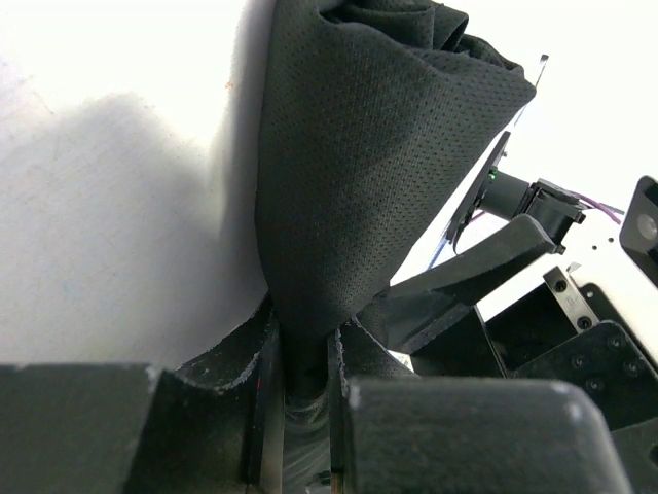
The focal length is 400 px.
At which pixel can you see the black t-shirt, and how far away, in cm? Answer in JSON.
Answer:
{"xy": [370, 154], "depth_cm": 8.7}

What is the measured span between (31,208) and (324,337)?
77 millimetres

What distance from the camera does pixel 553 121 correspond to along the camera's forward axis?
2.528ft

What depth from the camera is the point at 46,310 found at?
70 millimetres

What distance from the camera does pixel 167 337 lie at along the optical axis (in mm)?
106

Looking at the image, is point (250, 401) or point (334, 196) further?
point (334, 196)

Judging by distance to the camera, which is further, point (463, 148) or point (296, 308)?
point (296, 308)

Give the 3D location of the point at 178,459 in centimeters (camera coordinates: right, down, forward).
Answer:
(-1.5, 2.2, 4.1)

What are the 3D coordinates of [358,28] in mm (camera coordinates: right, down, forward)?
(6, -43, 77)

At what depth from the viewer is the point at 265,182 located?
0.099 meters

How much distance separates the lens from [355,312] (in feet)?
0.378

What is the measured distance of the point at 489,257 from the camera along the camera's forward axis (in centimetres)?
18.6

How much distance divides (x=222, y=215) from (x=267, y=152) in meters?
0.020

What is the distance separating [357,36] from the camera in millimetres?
77

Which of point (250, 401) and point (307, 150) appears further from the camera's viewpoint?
point (307, 150)

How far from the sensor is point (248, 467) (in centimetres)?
6.9

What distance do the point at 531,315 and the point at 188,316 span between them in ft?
0.544

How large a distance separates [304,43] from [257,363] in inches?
2.53
